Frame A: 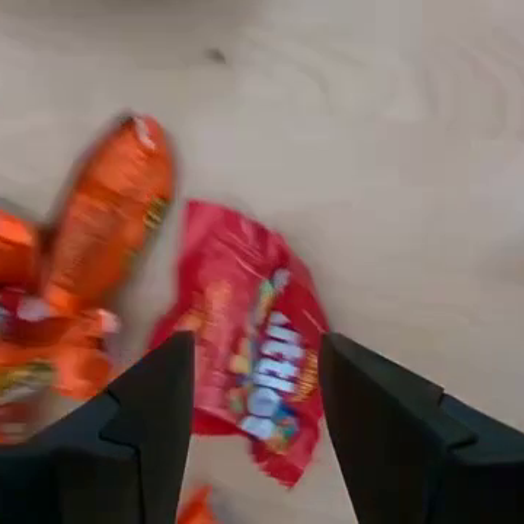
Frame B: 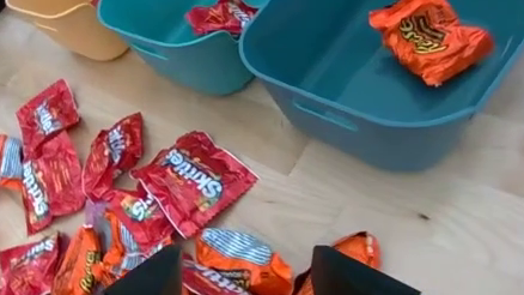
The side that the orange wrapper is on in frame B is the right.
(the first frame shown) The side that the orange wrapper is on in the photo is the left.
